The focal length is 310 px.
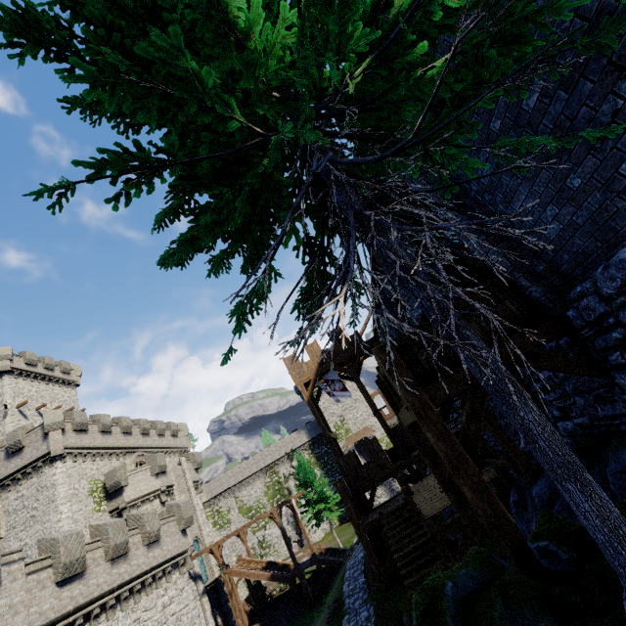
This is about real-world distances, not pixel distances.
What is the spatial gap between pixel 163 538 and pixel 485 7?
95.2 ft

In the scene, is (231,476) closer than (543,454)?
No

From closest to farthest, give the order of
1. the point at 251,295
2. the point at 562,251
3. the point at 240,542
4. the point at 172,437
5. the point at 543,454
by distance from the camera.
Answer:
1. the point at 543,454
2. the point at 251,295
3. the point at 562,251
4. the point at 172,437
5. the point at 240,542

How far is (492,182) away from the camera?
18.3ft

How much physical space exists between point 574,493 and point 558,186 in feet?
13.4

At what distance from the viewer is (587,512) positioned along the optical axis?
2.48 meters

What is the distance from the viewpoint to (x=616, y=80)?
331 centimetres

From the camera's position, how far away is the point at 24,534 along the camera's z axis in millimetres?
24656

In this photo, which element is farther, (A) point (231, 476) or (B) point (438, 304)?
(A) point (231, 476)

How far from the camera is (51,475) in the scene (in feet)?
85.7

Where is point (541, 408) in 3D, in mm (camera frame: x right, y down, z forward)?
(5450, 2276, 7469)

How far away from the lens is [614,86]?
3348 mm

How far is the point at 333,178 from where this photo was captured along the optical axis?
11.5 ft

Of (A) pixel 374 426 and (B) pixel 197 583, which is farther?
(A) pixel 374 426

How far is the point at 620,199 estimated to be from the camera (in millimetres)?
3865

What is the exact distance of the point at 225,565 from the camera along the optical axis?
27359 millimetres

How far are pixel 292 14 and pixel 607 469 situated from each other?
738 cm

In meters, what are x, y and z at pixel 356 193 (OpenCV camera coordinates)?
(0.50, -1.38, 3.62)

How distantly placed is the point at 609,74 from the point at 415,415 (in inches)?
191

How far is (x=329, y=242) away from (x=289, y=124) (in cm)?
165

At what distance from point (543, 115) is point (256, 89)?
381 cm

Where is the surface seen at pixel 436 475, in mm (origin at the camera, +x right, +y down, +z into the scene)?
(2885, 3797, 7297)

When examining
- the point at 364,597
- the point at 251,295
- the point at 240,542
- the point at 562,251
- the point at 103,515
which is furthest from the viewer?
the point at 240,542
